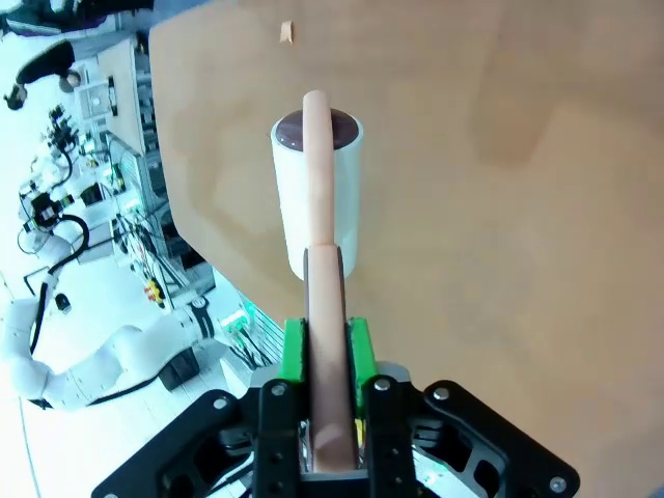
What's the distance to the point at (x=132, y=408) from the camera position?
Somewhere near 274.3 centimeters.
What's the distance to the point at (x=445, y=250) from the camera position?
Somewhere near 34.7 centimeters.
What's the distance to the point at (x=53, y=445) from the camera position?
Somewhere near 225.4 centimeters.
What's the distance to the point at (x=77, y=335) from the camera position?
Somewhere near 290.3 centimeters.
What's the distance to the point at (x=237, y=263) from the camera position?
Somewhere near 75.9 centimeters.
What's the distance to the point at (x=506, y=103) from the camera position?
Somewhere near 25.0 centimeters.
